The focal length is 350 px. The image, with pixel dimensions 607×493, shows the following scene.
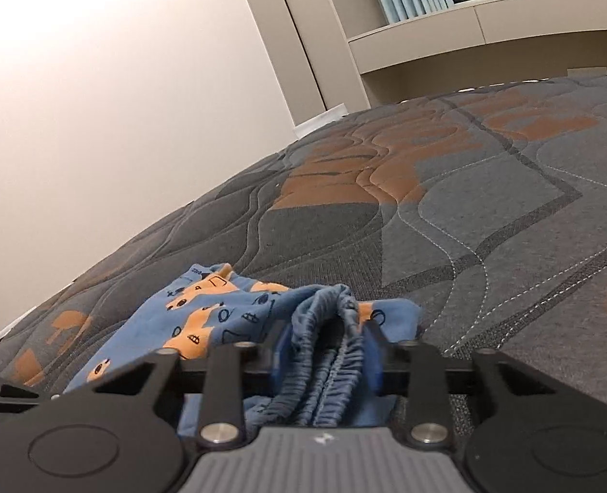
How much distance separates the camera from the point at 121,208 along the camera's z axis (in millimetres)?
1483

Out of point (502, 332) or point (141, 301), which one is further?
point (141, 301)

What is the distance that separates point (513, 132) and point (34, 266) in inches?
66.02

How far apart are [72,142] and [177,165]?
55.3 cm

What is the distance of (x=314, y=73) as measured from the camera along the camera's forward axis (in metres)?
1.867

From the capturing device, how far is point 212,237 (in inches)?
21.40

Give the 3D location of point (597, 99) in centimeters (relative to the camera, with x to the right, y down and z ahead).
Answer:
(60.1, -30.6, 50.4)

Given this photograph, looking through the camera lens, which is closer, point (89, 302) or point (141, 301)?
point (141, 301)

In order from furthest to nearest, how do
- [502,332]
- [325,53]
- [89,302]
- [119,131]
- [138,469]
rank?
[325,53], [119,131], [89,302], [502,332], [138,469]

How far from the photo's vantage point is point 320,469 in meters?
0.049

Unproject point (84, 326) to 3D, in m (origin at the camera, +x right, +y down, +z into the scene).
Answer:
(-0.306, 0.110, 0.420)

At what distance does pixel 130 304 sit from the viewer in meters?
0.424

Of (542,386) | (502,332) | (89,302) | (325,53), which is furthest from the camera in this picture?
(325,53)

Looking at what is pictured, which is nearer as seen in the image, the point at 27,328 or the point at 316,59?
the point at 27,328

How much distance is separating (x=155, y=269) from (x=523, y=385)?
0.511 m

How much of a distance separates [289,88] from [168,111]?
2.562ft

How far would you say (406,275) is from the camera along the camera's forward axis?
26.3cm

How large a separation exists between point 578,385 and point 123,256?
72.6 centimetres

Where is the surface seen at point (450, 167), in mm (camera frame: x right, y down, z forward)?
(195, -106, 440)

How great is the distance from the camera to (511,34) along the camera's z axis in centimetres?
114.4

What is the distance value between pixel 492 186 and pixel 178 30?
6.039ft

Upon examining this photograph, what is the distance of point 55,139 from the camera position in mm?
1227

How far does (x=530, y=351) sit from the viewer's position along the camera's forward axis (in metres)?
0.155
